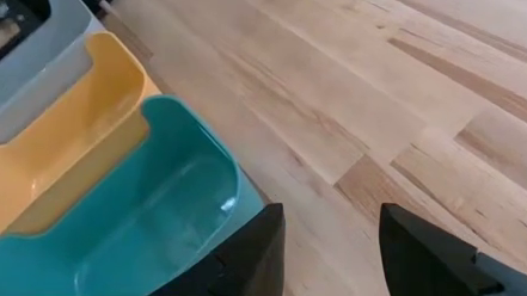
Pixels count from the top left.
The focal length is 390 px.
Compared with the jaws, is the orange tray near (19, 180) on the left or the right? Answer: left
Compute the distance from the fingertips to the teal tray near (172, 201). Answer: 28 cm
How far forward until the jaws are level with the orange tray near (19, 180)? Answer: 28 cm
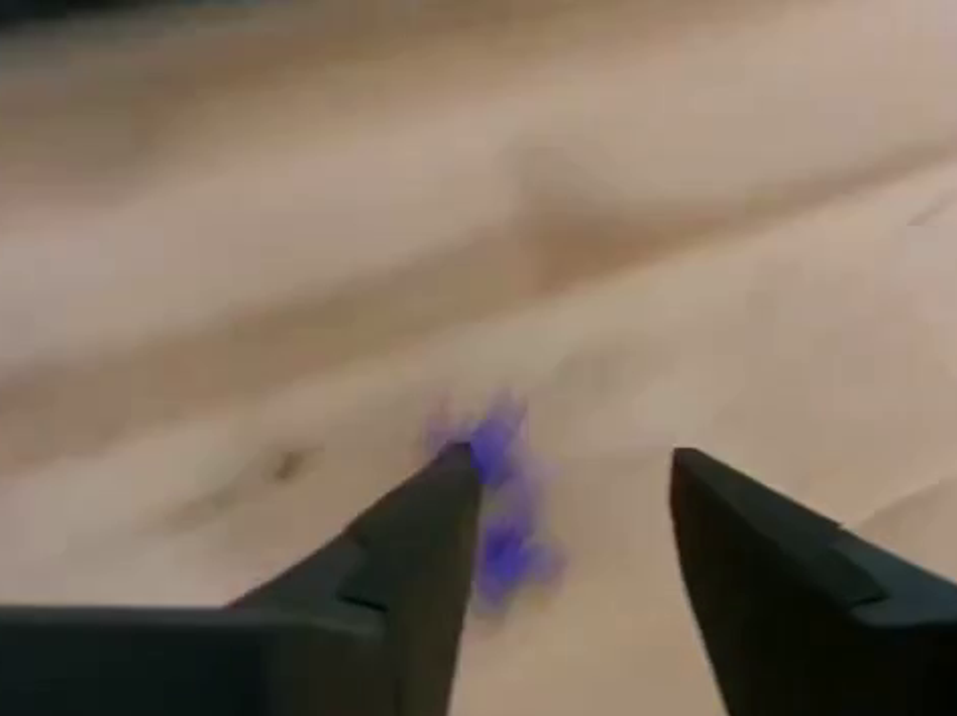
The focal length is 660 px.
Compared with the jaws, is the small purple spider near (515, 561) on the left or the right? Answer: left
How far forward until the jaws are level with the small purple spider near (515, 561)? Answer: 4 cm
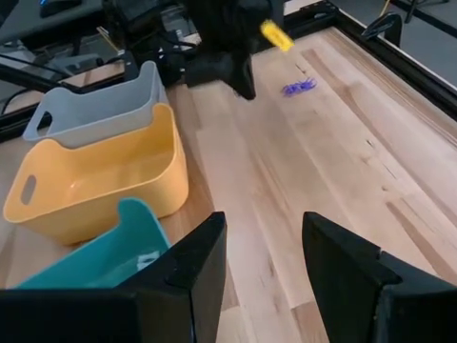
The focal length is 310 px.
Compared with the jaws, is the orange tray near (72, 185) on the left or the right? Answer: left
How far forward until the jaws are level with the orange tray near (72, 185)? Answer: 31 cm
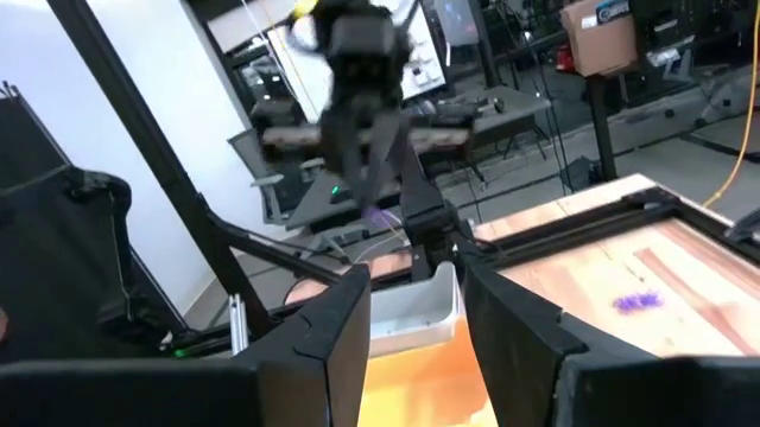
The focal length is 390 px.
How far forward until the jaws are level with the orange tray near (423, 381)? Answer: 28 cm
